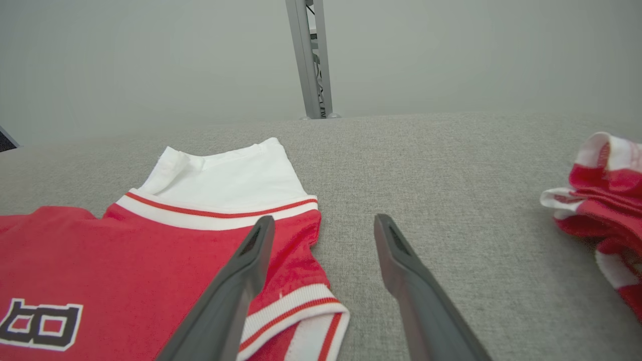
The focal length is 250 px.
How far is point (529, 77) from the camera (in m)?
0.469
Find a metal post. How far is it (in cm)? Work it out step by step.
Location: (310, 60)
Opposite edges: (296, 60), (327, 57)
Apparent size = sqrt((327 - 296)^2 + (60 - 57)^2) = 31 px
Real size ≈ 6.5 cm
Distance from the camera = focal length * real size / apparent size = 250 * 6.5 / 31 = 52.4 cm
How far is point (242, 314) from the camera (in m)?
0.072
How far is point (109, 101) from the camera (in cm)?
63.2
